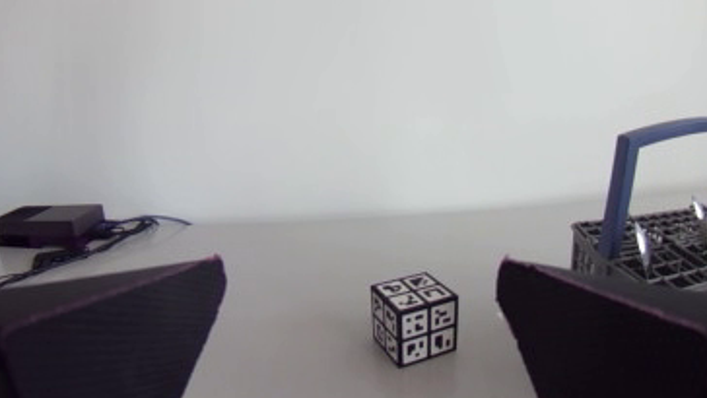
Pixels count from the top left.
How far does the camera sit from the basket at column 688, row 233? The z-distance from the camera to the basket at column 688, row 233 is 28.3 cm.
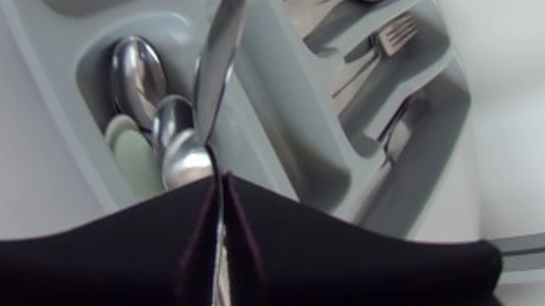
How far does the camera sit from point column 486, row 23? The z-distance from the camera to point column 486, row 23 is 55.9 cm.
